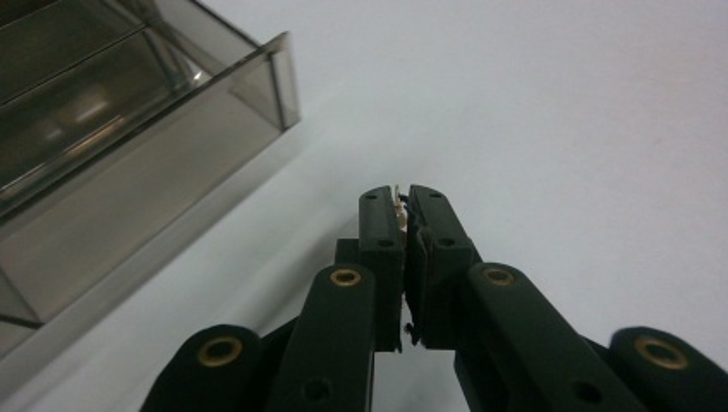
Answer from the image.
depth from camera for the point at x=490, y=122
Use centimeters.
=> Approximately 15.3 centimeters.
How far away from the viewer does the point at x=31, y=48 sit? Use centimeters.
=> Approximately 16.1 centimeters.
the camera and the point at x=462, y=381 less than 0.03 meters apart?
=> No.
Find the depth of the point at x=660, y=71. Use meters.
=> Approximately 0.169 meters.
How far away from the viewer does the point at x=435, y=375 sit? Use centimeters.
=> Approximately 10.7 centimeters.
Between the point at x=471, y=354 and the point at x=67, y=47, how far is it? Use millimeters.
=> Approximately 200 millimeters.
